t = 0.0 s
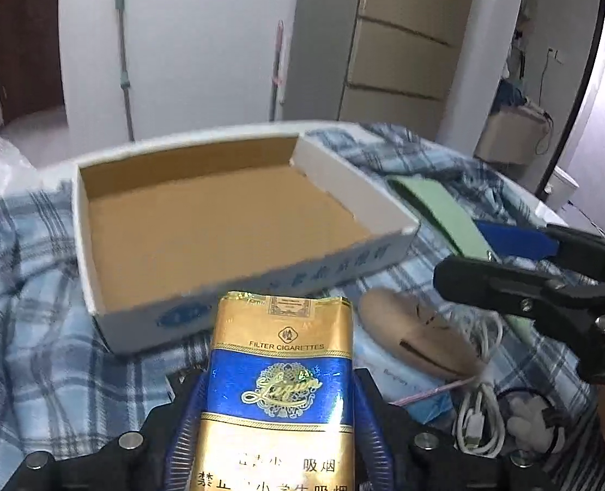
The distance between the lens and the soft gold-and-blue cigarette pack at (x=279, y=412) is 0.098m.
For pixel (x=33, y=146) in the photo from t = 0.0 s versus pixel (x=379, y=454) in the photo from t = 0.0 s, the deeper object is pixel (x=33, y=146) in the photo from t = 0.0 s.
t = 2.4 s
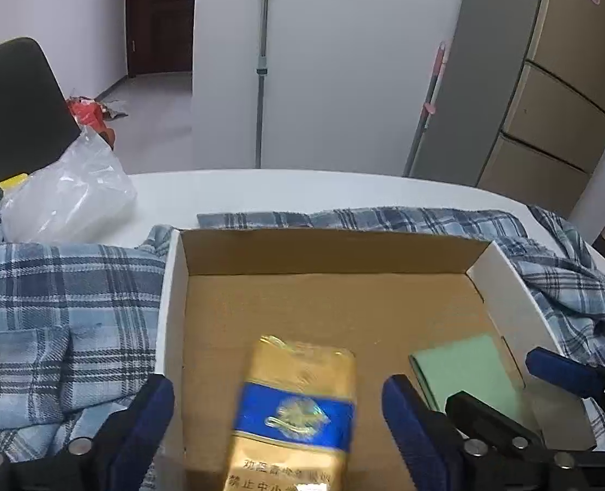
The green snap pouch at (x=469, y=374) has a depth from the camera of 0.186m.
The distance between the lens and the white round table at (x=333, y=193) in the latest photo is 0.336m.
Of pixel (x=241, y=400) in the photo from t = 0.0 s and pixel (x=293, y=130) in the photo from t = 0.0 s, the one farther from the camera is pixel (x=293, y=130) in the photo from t = 0.0 s.
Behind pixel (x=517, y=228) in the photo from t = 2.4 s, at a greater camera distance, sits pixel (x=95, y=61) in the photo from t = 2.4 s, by 1.981m.
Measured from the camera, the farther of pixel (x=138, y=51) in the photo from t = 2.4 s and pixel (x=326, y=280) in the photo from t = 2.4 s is pixel (x=138, y=51) in the photo from t = 2.4 s.
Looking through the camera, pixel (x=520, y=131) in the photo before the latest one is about 1.726m away.
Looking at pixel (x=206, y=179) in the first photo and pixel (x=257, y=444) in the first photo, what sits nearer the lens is pixel (x=257, y=444) in the first photo.
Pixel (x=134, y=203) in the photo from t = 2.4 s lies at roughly 0.270m from the camera.
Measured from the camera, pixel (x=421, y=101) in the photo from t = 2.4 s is 1.233m away.
